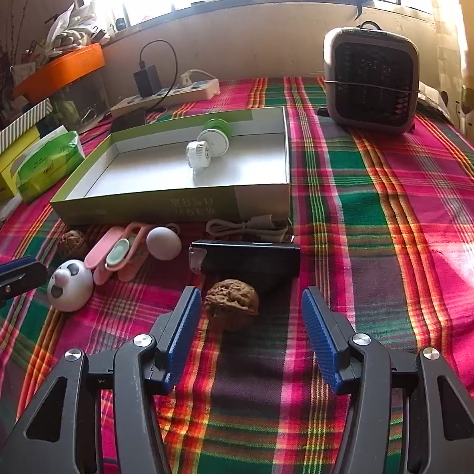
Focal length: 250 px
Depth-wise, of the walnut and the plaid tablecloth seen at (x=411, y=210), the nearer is the walnut.
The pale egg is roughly 2.6 cm across.
